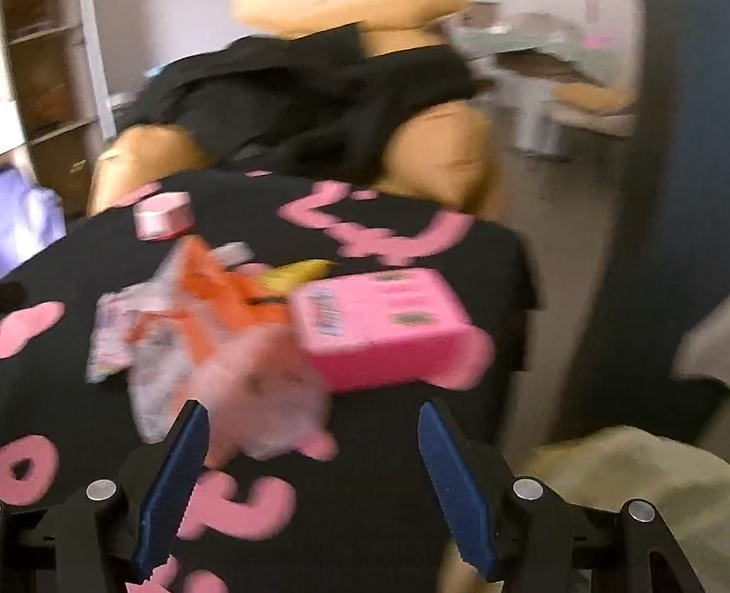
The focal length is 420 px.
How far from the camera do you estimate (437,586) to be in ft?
0.59

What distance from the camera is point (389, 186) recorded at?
2.026 feet

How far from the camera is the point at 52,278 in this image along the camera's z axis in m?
0.37

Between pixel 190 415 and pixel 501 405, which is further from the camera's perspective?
pixel 501 405

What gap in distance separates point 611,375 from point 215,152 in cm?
69.3

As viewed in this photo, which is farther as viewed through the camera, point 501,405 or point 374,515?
point 501,405

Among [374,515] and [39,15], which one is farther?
[39,15]

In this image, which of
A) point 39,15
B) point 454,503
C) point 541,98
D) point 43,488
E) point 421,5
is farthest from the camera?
point 541,98

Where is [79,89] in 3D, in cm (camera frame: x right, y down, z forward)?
(-130.4, -99.8, 144.1)

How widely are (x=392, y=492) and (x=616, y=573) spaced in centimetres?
17.7

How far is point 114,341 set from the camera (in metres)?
0.28

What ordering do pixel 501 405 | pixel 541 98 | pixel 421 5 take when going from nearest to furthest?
1. pixel 501 405
2. pixel 421 5
3. pixel 541 98

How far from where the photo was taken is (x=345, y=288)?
0.29 metres

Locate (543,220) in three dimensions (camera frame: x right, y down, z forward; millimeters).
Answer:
(837, -352, 1800)

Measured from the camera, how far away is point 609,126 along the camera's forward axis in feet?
5.24

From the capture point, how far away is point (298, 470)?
0.746ft

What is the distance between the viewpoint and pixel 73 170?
5.159ft

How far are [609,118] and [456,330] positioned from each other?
75.05 inches

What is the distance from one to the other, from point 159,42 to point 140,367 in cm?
237.6

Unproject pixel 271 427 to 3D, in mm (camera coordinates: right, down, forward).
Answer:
(-55, 78, 235)

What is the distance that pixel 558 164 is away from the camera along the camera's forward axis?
8.192 ft

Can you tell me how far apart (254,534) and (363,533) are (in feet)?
0.19

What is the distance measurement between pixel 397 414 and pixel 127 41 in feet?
7.77
